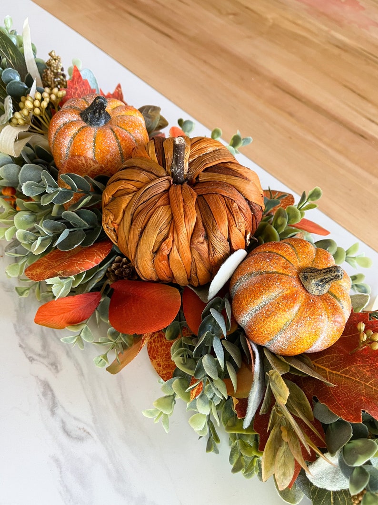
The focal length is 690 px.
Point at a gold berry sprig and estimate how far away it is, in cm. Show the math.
Pixel: (37, 109)
Endpoints: (15, 126), (64, 89)
Size in pixels = sqrt((64 - 15)^2 + (126 - 89)^2) = 61 px
Physical size: about 5.5 cm
Distance = focal length * physical size / size in pixels = 690 * 5.5 / 61 = 62.2 cm
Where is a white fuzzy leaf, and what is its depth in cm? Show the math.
Pixel: (255, 387)
Endpoints: (246, 428), (257, 346)
Size in pixels = sqrt((257 - 246)^2 + (428 - 346)^2) = 83 px
Physical size: about 5.7 cm
Distance = focal length * physical size / size in pixels = 690 * 5.7 / 83 = 47.4 cm
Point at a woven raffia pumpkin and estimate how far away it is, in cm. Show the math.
Pixel: (181, 208)
Endpoints: (105, 231), (259, 184)
Size in pixels = sqrt((259 - 105)^2 + (231 - 184)^2) = 161 px
Physical size: about 12.0 cm
Distance = focal length * physical size / size in pixels = 690 * 12.0 / 161 = 51.4 cm
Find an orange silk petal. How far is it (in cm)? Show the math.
Pixel: (69, 262)
Endpoints: (25, 274), (112, 246)
Size in pixels = sqrt((112 - 25)^2 + (274 - 246)^2) = 91 px
Physical size: about 7.2 cm
Distance = focal length * physical size / size in pixels = 690 * 7.2 / 91 = 54.6 cm
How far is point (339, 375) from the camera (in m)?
0.483
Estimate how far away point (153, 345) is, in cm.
55.1
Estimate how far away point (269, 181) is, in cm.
72.5
